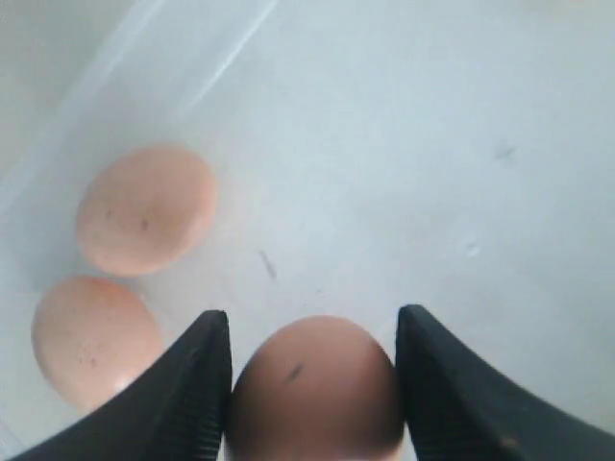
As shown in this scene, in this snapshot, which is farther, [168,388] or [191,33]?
[191,33]

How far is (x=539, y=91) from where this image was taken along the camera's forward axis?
0.189 meters

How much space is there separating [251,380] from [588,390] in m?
0.161

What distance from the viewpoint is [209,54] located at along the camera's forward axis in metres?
0.208

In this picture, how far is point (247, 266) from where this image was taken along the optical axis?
0.212 m

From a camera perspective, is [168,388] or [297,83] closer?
[168,388]

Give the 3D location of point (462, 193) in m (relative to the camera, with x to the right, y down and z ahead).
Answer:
(0.065, -0.008, 0.197)

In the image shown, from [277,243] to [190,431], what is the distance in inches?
5.01

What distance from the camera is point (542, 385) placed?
197 millimetres

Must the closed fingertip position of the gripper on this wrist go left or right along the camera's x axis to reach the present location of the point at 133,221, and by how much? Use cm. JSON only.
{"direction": "left", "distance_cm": 6.5}

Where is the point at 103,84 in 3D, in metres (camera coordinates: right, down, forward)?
(-0.092, -0.058, 0.217)

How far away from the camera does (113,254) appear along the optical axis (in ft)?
0.588

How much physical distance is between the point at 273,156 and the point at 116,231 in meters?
0.072

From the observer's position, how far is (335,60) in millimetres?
200

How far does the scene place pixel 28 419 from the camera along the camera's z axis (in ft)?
0.755

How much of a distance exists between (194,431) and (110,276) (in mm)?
148

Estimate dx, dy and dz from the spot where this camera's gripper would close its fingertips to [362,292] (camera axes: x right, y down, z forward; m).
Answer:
(0.023, 0.001, 0.085)

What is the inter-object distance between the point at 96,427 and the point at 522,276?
173 millimetres

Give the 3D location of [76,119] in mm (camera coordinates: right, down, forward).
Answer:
(-106, -43, 221)

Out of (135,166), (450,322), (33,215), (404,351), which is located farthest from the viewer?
(33,215)

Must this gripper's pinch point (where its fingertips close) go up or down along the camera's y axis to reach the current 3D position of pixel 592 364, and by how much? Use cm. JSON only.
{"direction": "down", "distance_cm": 2.8}

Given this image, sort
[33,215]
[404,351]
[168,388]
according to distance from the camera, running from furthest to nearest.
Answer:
[33,215] → [404,351] → [168,388]

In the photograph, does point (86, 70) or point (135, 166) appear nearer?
point (135, 166)

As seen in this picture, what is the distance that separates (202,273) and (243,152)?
0.058 metres

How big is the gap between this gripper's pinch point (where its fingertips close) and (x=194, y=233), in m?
0.081

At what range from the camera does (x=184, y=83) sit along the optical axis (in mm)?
211

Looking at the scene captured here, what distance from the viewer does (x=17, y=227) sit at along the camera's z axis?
227mm
